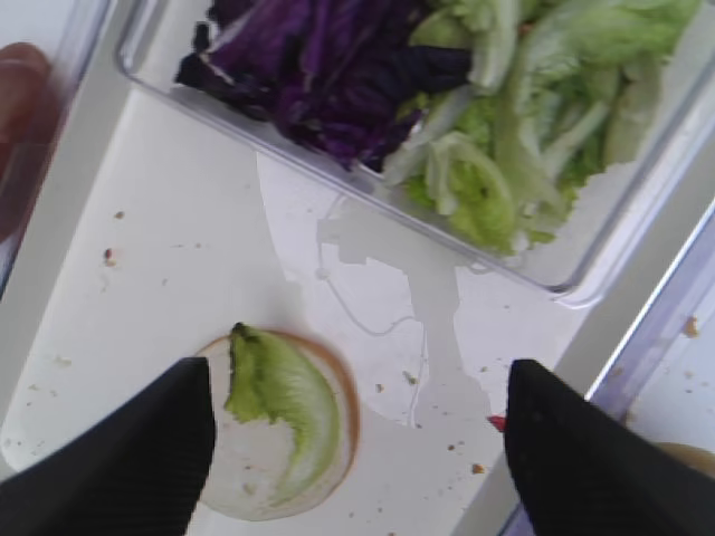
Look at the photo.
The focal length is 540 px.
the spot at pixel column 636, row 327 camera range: 8.9 inches
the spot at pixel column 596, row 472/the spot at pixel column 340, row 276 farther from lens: The spot at pixel column 340, row 276
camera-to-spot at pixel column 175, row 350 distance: 10.6 inches
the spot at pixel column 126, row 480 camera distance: 3.2 inches
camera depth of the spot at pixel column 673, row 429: 10.1 inches
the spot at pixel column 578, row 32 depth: 7.8 inches
